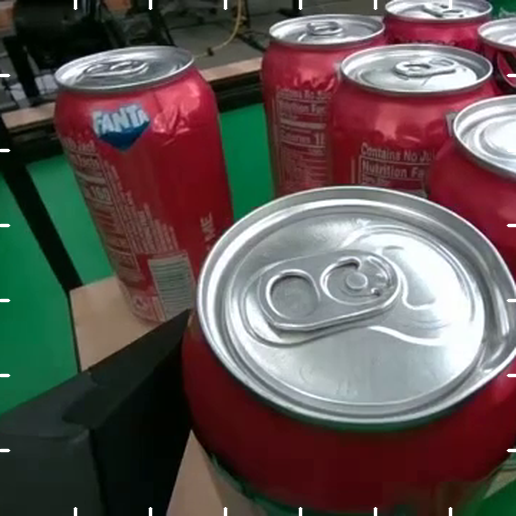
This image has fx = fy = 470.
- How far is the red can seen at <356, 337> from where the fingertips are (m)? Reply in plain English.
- The straight-line distance between the gripper tips and the red can seen at <356, 337> is 0.037 m.
